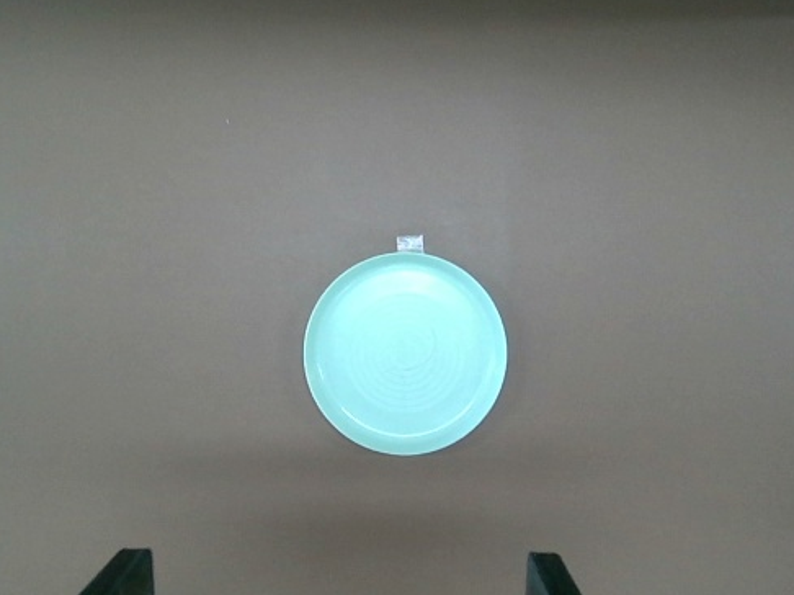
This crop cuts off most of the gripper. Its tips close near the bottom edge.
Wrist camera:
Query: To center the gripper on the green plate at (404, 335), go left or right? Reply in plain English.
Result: To bring the tool in line with the green plate at (404, 335), nudge it right.
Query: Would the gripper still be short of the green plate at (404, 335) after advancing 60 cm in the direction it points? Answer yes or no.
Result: no
